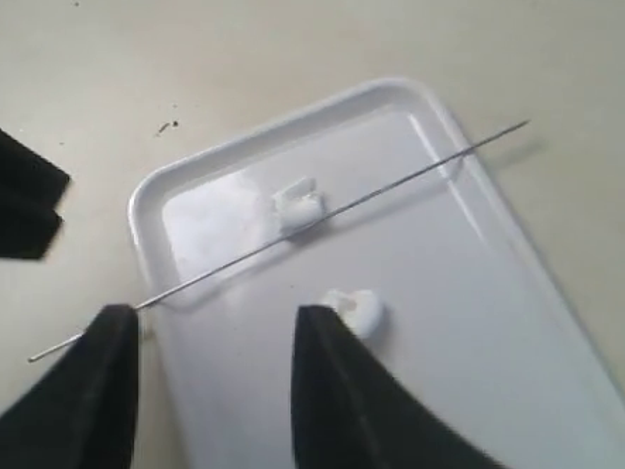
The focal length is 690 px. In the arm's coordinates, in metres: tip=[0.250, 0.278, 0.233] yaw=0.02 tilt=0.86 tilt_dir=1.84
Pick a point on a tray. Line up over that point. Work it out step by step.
Tray: at (484, 341)
Spot straight below the gripper: (349, 461)
Offset right in the image ≈ 0.069 m
Offset up in the image ≈ 0.055 m
Image right, in the arm's axes = (cos(yaw), sin(yaw)) = (cos(0.02), sin(0.02)) = (1.000, 0.020)
Image up, in the arm's axes = (-sin(yaw), cos(yaw)) = (-0.020, 1.000)
Move = offset right × image right + offset up × image up = 0.069 × (1.000, 0.020) + 0.055 × (-0.020, 1.000) = (0.068, 0.056) m
Goal = tip + move = (0.250, 0.278) + (0.068, 0.056) = (0.318, 0.334) m
Distance to move = √(0.068² + 0.056²) = 0.088 m
Lined up before the move (within 0.02 m)? 0.088 ≥ 0.02, so no
